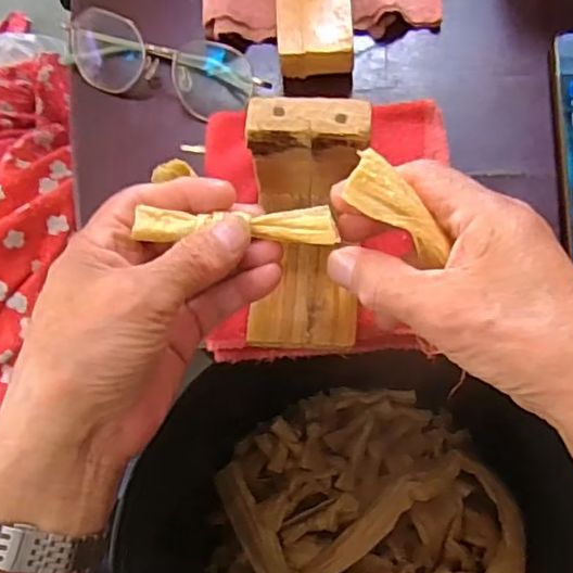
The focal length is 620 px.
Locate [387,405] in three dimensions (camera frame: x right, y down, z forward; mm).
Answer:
(96, 114, 571)

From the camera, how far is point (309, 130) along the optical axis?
0.316 meters

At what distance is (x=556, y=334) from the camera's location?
22.8cm

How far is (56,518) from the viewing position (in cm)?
24.7

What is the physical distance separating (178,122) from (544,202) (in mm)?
231

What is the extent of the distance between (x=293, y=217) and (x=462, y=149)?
15.6 cm

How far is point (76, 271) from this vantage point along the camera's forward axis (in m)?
0.273

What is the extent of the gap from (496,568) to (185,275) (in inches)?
17.09

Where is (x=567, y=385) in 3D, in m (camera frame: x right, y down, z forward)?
(0.106, 0.038, 0.226)

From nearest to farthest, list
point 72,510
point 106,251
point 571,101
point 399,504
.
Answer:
1. point 72,510
2. point 106,251
3. point 571,101
4. point 399,504

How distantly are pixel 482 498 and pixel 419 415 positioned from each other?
97 millimetres

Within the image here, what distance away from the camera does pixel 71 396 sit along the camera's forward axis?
24.5 centimetres

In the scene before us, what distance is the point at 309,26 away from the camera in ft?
1.329

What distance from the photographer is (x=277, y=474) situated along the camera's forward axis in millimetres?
563

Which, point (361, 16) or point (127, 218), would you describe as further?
point (361, 16)

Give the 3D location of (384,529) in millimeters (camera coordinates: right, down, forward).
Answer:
(88, 217, 522)

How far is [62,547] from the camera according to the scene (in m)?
0.245

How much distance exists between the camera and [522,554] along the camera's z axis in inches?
20.48

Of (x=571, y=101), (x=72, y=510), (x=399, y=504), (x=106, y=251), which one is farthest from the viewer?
(x=399, y=504)

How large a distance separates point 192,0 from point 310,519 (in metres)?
0.408

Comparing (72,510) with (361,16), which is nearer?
(72,510)

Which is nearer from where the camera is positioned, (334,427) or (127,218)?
(127,218)

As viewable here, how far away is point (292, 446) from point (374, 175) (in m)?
0.348
